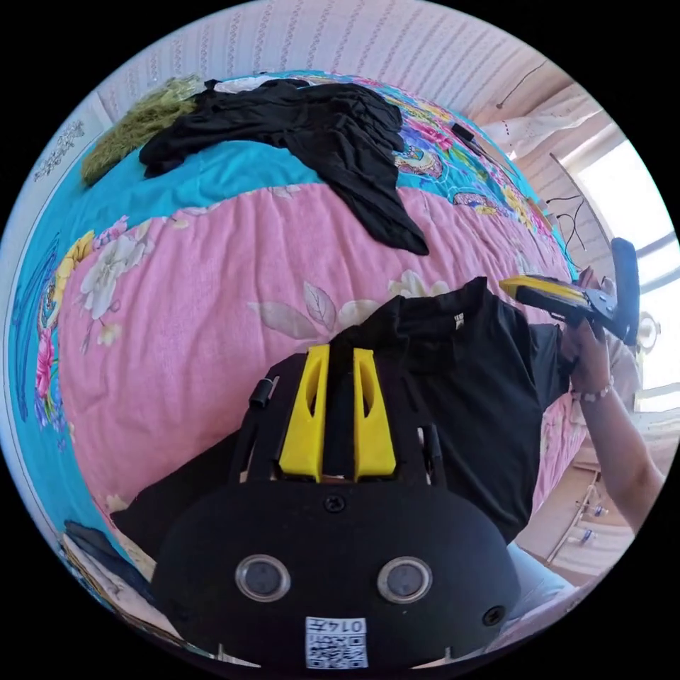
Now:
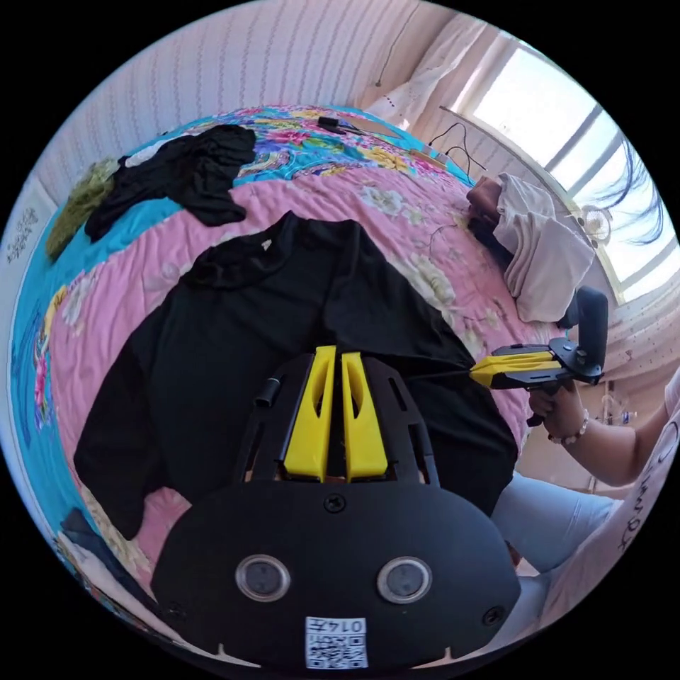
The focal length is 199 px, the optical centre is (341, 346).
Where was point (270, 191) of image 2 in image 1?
[444, 217]
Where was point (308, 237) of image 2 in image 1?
[497, 328]
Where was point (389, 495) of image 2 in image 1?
on the gripper
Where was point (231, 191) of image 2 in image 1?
[399, 191]
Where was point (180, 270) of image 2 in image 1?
[340, 314]
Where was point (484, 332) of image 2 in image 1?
[552, 435]
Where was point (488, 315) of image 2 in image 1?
[558, 419]
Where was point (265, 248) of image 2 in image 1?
[460, 327]
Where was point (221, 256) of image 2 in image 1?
[417, 322]
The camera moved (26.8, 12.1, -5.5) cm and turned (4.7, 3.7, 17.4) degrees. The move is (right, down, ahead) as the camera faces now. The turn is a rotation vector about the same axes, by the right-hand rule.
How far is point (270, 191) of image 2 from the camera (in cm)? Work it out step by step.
Match in image 1: (444, 217)
Lens distortion: too large to triangulate
Depth ≈ 37.8 cm
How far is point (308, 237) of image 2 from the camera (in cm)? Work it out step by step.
Match in image 1: (497, 328)
Lens distortion: too large to triangulate
Depth ≈ 32.5 cm
